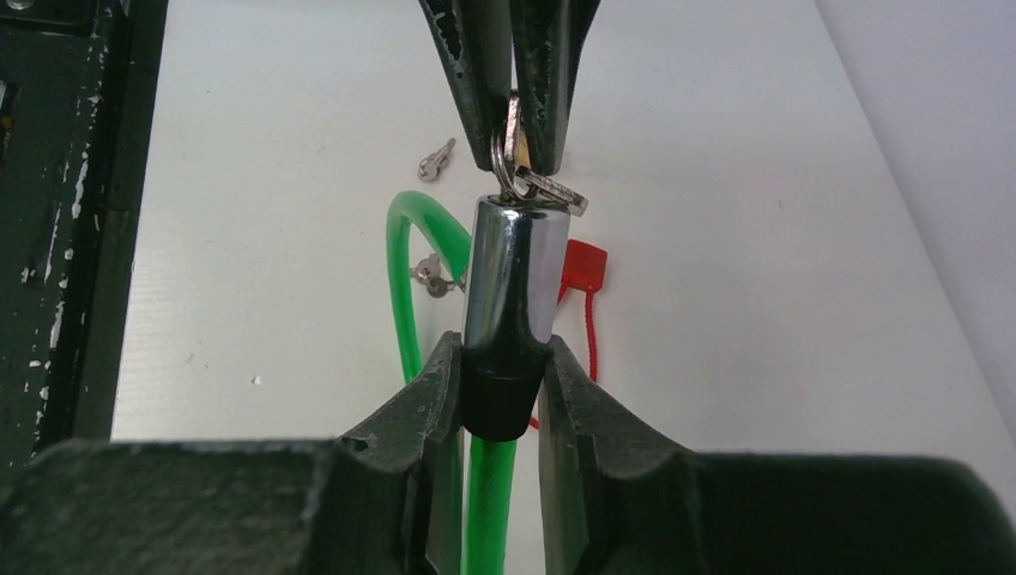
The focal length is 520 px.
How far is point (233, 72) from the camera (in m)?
0.38
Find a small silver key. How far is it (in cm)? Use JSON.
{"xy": [431, 164], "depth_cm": 39.2}
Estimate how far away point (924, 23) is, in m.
0.54
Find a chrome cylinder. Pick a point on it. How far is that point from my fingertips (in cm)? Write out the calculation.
Where the fingertips would meet: at (506, 346), depth ≈ 14.9 cm
Chrome cylinder: at (520, 230), depth ≈ 10.9 cm
Forward = object depth − fingertip depth = 10.9 − 14.9 = -4.0 cm
Right of the fingertips ≈ 0.3 cm
Down from the fingertips ≈ -2.9 cm
Straight-line distance = √(forward² + right² + down²) = √((-4.0)² + 0.3² + (-2.9)²) = 4.9 cm
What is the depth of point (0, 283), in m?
0.28
